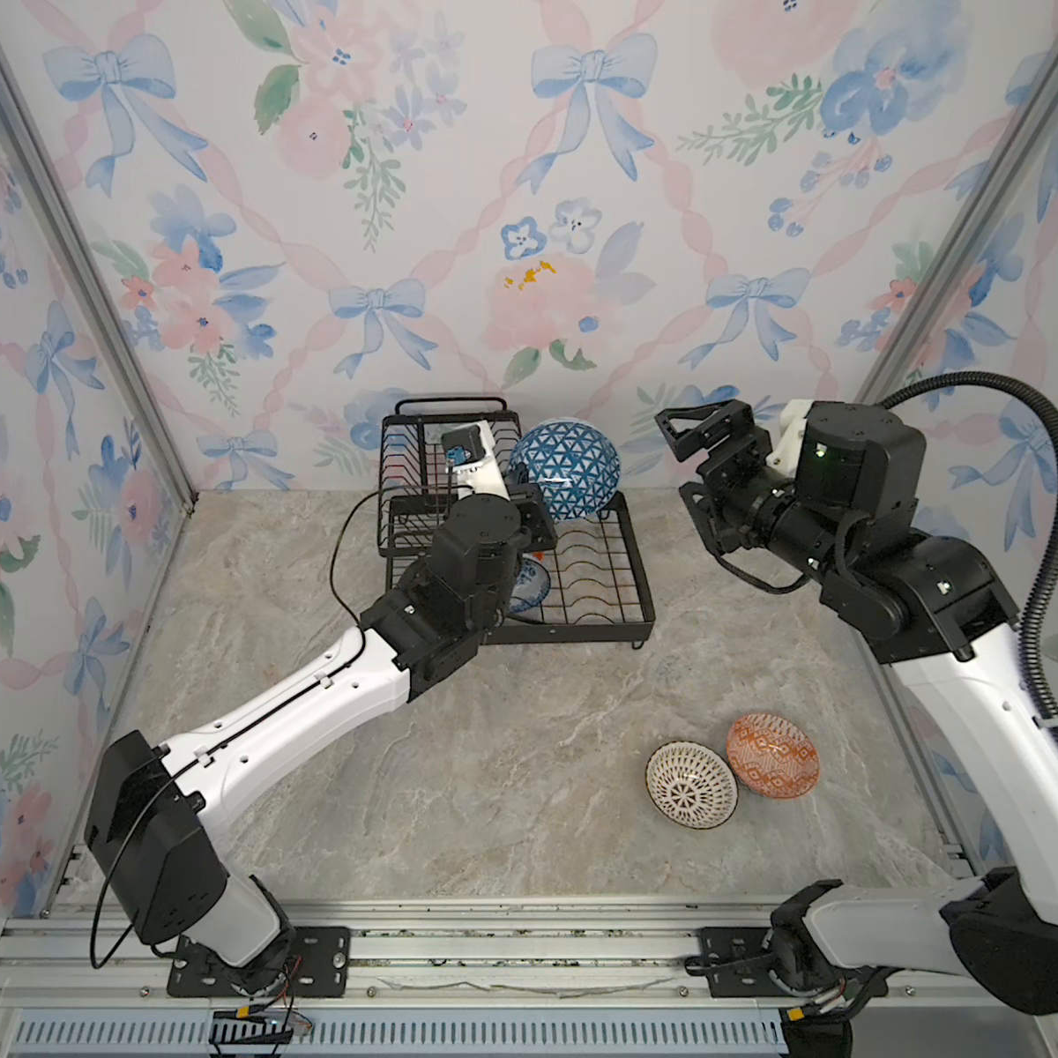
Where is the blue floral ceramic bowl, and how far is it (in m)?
(531, 584), 1.052 m
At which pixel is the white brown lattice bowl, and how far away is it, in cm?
(688, 783), 87.5 cm
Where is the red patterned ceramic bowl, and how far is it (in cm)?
(775, 756), 90.0 cm
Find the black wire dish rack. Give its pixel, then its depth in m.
(599, 590), 1.086 m
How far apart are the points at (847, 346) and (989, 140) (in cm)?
28.6
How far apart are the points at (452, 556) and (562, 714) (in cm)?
52.8
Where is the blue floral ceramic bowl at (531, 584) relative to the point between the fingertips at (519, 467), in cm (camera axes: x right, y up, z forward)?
4.8, -13.8, 34.2
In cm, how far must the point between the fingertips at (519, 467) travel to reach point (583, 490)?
7.4
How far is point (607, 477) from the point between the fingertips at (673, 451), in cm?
8.1
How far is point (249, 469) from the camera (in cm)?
122.1
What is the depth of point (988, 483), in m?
0.857
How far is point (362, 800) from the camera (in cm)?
87.7
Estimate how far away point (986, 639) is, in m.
0.408
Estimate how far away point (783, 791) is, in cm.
86.1
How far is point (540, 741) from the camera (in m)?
0.930
